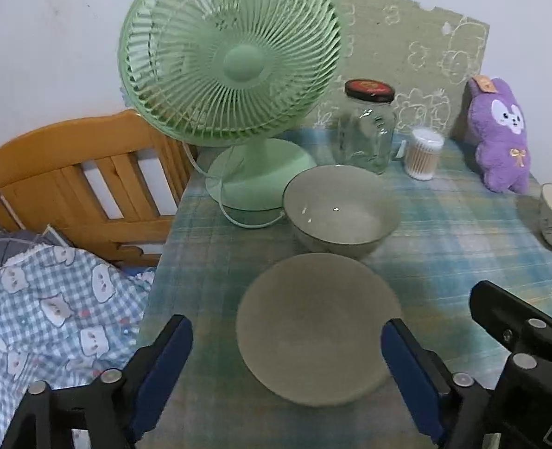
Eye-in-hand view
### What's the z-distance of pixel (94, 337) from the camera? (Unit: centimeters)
Approx. 47.5 cm.

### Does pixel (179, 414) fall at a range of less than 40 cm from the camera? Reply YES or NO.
YES.

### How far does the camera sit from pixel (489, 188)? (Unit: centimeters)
Approx. 39.8 cm.

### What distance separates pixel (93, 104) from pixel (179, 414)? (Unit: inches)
Approx. 22.0 in.

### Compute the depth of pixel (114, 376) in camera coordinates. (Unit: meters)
Approx. 0.068 m.

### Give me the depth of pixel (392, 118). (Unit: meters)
Approx. 0.360 m.

